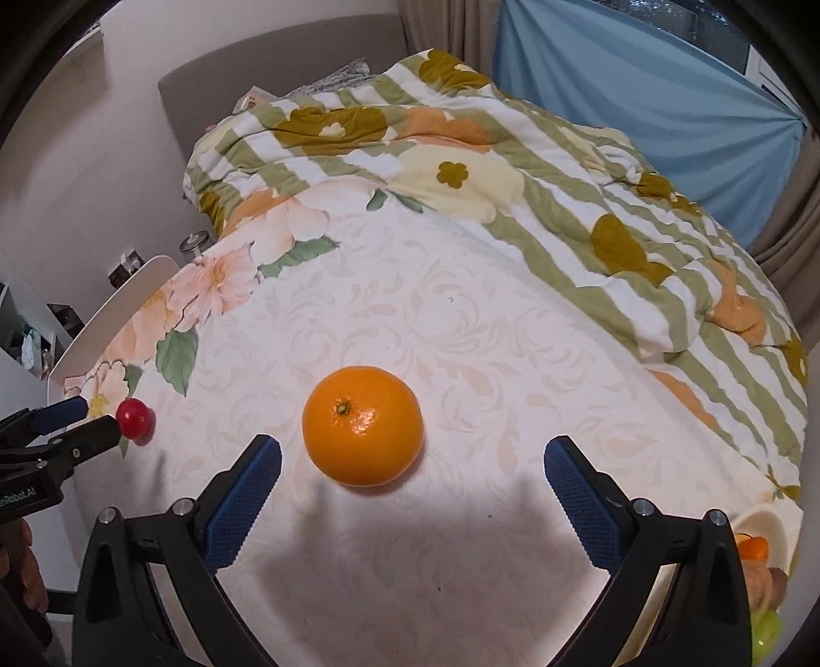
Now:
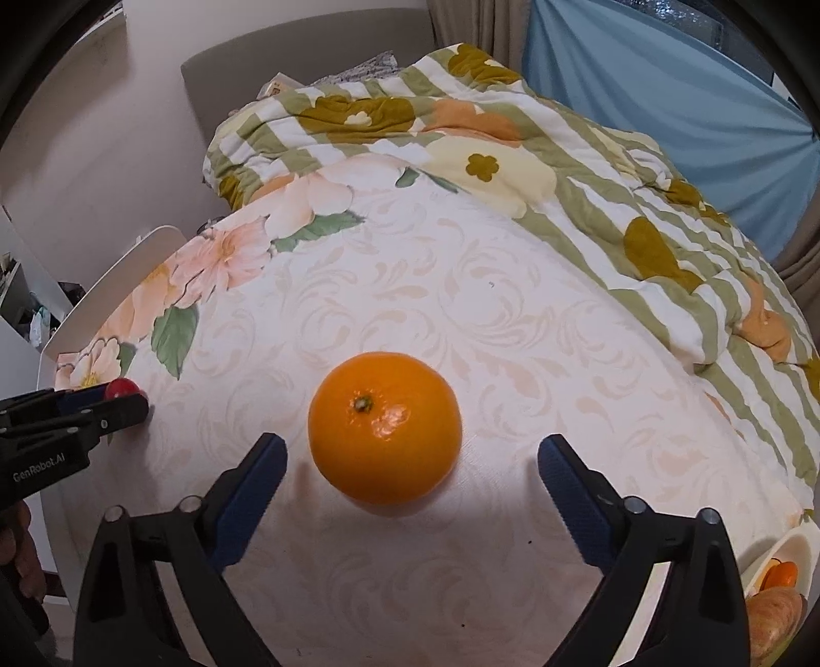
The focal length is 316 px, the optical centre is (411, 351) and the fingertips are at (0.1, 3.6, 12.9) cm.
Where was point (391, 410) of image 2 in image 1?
[364, 412]
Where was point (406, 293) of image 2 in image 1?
[378, 311]
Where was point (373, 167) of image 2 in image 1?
[346, 191]
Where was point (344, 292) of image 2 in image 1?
[324, 313]
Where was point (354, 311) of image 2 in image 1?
[334, 329]
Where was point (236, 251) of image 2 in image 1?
[226, 277]
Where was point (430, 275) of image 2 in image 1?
[398, 293]
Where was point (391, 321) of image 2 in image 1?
[366, 337]
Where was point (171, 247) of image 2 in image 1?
[165, 274]
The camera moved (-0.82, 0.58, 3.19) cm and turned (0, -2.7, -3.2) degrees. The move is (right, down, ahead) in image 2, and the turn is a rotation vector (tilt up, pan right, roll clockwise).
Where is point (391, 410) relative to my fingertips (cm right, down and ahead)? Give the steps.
In image 1: (364, 412)
Lens distortion: too large to triangulate
Depth ≈ 9.8 cm
Right of the camera = (x − centre x) × depth ÷ focal length = (391 − 411) × 9.8 ÷ 316 = -0.6 cm
Down from the camera = (y − centre y) × depth ÷ focal length = (410 − 351) × 9.8 ÷ 316 = 1.8 cm
Offset = (right, down, depth) − fingertips = (-0.6, 1.8, 9.8) − (0.1, 3.6, 12.9) = (-0.7, -1.8, -3.1) cm
If I closed now, would that point be between the fingertips? no
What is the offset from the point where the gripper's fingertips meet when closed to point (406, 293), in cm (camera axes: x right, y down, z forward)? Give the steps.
In image 1: (378, 311)
Lens distortion: small
Corrected for the turn = (378, 311) rotated by (0, 2.7, 3.2) degrees = (395, 310)
Shift in y = 310 − 293 = 17 px
Pixels from centre = 310 − 351 = -41 px
Depth = (focal length × move down − pixels from centre × move ahead) ÷ shift = (316 × 0.58 − (-41) × 3.19) ÷ 17 = (183.28 − (-130.79)) ÷ 17 = 314.07 ÷ 17 = 18.5 cm
Right of the camera = (x − centre x) × depth ÷ focal length = (406 − 411) × 18.5 ÷ 316 = -0.3 cm
Down from the camera = (y − centre y) × depth ÷ focal length = (293 − 351) × 18.5 ÷ 316 = -3.4 cm
Offset = (right, down, depth) − fingertips = (-0.3, -3.4, 18.5) − (0.1, 3.6, 12.9) = (-0.4, -7.0, 5.6) cm
If I closed now, would that point be between the fingertips? no
